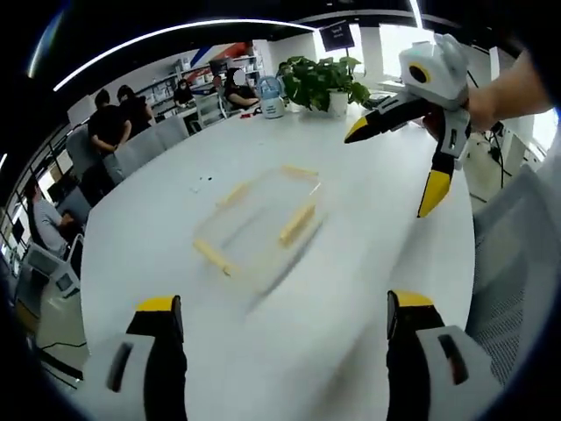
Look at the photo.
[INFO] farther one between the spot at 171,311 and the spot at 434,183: The spot at 434,183
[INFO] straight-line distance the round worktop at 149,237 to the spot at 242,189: 26.1 centimetres
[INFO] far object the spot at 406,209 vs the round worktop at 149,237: The round worktop at 149,237
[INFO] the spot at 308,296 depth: 20.7 centimetres
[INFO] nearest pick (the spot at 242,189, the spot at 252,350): The spot at 252,350
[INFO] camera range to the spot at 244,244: 28.1 centimetres
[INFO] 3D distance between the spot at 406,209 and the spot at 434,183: 16.7 centimetres
